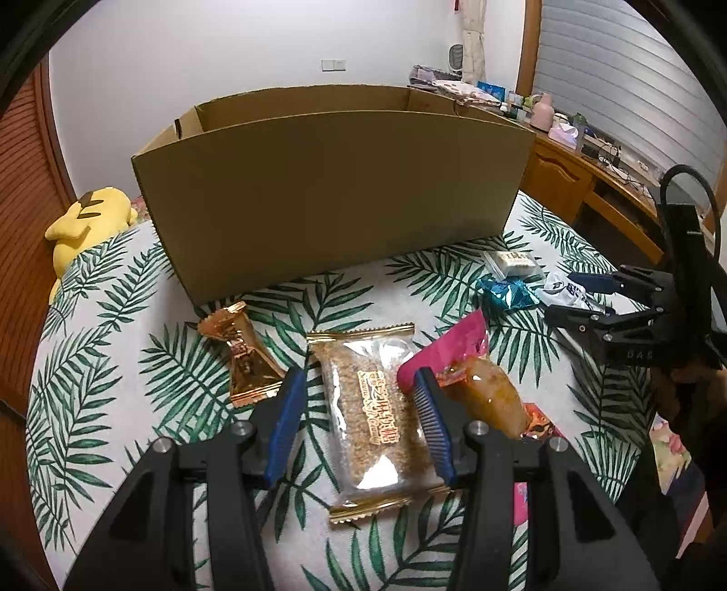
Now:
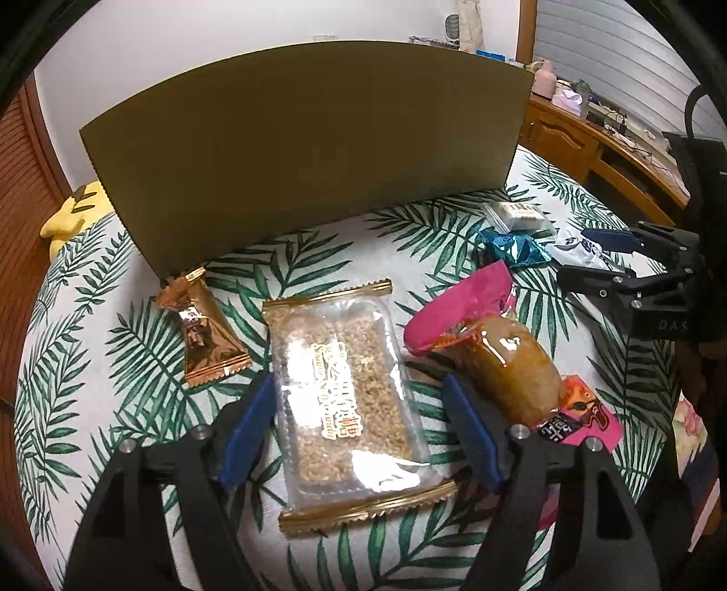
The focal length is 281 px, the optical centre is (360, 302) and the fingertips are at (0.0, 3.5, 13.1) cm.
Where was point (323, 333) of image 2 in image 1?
[367, 364]
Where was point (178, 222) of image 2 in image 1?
[221, 259]
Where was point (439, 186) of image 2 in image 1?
[446, 235]
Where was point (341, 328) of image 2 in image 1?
[380, 360]
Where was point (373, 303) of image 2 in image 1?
[403, 342]
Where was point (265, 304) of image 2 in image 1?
[311, 336]
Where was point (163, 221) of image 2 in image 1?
[207, 257]
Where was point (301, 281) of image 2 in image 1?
[331, 319]
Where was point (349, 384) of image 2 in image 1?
[388, 403]
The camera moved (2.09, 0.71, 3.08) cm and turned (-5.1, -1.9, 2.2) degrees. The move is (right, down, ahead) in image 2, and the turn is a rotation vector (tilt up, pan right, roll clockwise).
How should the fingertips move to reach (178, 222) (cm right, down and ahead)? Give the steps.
In image 1: (221, 259)
Lens distortion: too large to triangulate
Depth by eye ≈ 13.8 cm
Right of the camera ≈ -11.0 cm
Down from the camera ≈ -4.8 cm
Offset = (right, down, depth) − fingertips = (-11.0, -4.8, 13.8) − (0.0, 3.5, 13.1) = (-11.0, -8.3, 0.7) cm
If I closed now, would that point be between the fingertips? no
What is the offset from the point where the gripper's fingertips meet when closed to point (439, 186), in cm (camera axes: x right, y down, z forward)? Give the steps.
In image 1: (446, 235)
Lens distortion: too large to triangulate
Depth by eye ≈ 20.3 cm
Right of the camera ≈ 6.2 cm
Down from the camera ≈ -9.2 cm
Offset = (right, down, depth) − fingertips = (6.2, -9.2, 20.3) − (0.0, 3.5, 13.1) = (6.2, -12.7, 7.2) cm
If I closed now, would that point be between the fingertips? no
